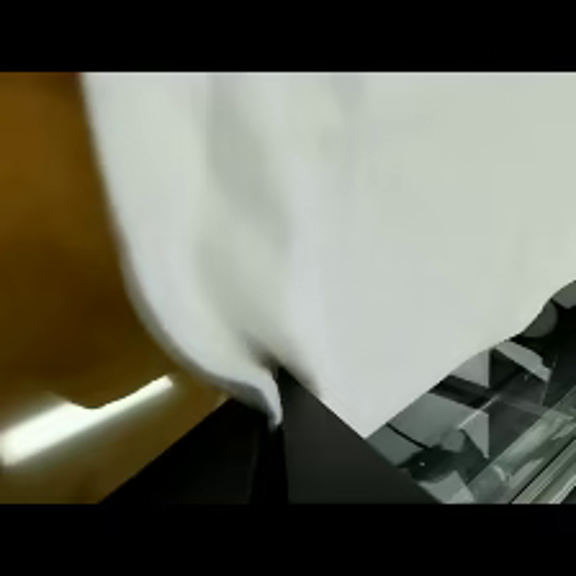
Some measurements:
<question>depth of pixel [572, 374]
In cm, please. Answer in JSON.</question>
<answer>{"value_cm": 42.9}</answer>
<question>If you measured straight from pixel [572, 374] to pixel [572, 387] with a ruler, what would you get (cm)? Answer in JSON.</question>
<answer>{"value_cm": 1.5}</answer>
<question>What's the z-distance of pixel [572, 384] from the camera (cm)? Answer in JSON.</question>
<answer>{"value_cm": 43.7}</answer>
<question>the camera and pixel [572, 387] less than 30 centimetres apart? Answer in JSON.</question>
<answer>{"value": false}</answer>
